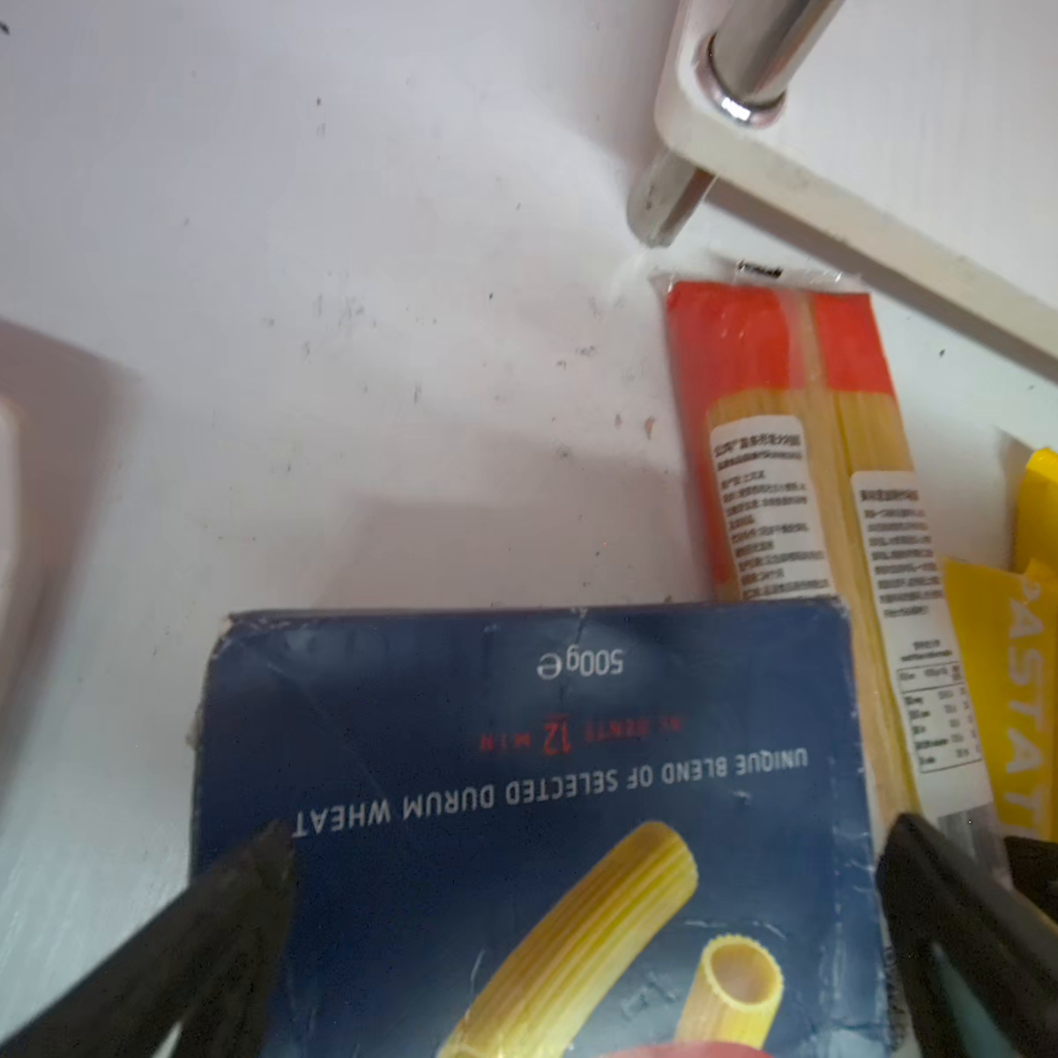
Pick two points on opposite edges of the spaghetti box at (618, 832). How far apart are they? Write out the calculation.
Real span: about 14.1 cm
Edge pixels: (194, 841), (870, 827)
Apparent span = sqrt((870 - 194)^2 + (841 - 827)^2) = 676 px
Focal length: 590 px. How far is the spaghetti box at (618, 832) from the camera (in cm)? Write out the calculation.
Depth = focal length * real span / apparent span = 590 * 14.1 / 676 = 12.3 cm
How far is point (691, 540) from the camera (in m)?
0.221
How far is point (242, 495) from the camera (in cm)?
17.4
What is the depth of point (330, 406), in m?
0.186
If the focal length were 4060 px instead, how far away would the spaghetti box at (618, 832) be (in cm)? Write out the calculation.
Depth = focal length * real span / apparent span = 4060 * 14.1 / 676 = 84.7 cm
